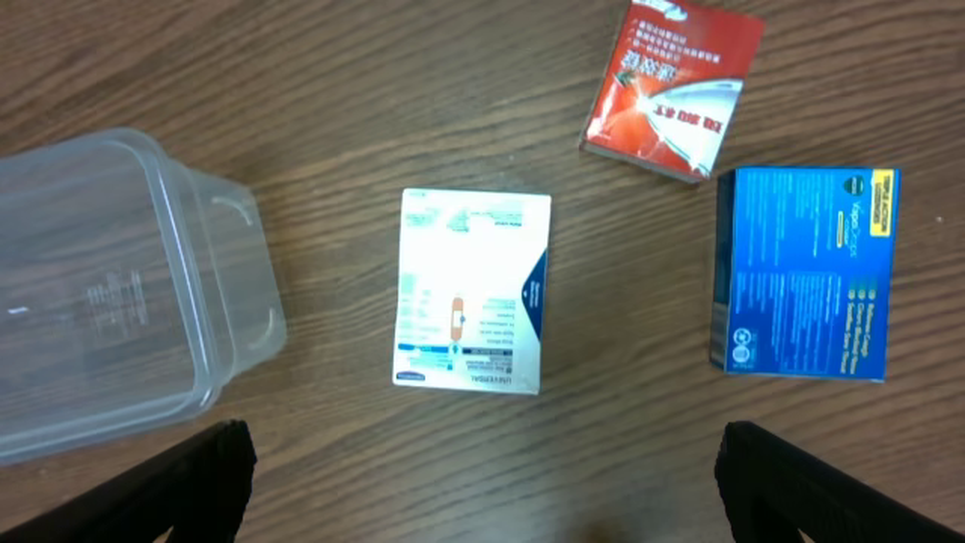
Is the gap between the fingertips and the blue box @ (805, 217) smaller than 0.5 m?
yes

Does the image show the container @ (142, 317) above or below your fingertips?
above

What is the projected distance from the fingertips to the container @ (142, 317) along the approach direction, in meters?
0.206 m

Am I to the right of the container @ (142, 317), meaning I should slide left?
yes

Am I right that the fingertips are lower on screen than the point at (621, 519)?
no

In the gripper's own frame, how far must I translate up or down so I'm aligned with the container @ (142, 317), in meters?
down: 0.091 m

